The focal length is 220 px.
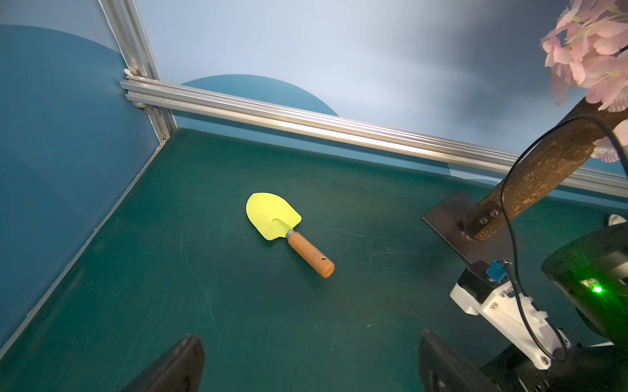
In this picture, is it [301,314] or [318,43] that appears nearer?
[301,314]

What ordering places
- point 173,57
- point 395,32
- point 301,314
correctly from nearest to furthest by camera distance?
point 301,314, point 395,32, point 173,57

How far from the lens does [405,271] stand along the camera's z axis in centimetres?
34.0

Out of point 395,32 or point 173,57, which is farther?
point 173,57

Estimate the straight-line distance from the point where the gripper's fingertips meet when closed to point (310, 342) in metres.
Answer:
0.199

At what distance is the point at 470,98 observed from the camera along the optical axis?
1.290ft

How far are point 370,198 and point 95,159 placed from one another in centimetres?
45.4

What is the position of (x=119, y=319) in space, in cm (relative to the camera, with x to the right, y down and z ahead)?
(-22.2, 11.7, 25.5)

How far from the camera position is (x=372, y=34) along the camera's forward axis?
1.129ft

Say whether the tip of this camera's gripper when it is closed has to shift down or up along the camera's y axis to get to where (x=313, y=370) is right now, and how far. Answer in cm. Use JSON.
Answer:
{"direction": "down", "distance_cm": 12.0}

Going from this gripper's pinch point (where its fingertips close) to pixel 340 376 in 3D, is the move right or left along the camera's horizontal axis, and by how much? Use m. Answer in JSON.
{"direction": "right", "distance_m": 0.034}

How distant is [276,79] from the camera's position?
1.348 ft

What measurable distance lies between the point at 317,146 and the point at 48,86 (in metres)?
0.391

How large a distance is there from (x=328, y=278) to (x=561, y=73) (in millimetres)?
326

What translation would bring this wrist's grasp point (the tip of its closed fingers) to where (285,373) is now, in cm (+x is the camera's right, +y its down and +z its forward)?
(-2.8, 12.0, 15.1)

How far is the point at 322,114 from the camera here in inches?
16.16

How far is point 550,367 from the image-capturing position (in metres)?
0.184

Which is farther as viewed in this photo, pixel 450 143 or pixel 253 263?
pixel 450 143

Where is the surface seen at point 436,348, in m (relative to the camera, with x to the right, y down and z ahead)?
(0.045, 0.046, 0.079)

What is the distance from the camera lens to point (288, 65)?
0.390 metres

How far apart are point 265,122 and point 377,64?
0.216 m

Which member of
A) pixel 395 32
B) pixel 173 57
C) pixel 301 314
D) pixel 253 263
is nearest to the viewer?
pixel 301 314

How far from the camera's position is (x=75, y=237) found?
0.313 metres

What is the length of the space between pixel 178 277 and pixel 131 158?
255mm

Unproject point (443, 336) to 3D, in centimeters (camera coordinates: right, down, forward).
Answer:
(17.7, 15.5, 29.2)

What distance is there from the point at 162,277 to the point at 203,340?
0.097m

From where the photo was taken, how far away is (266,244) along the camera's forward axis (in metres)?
0.335
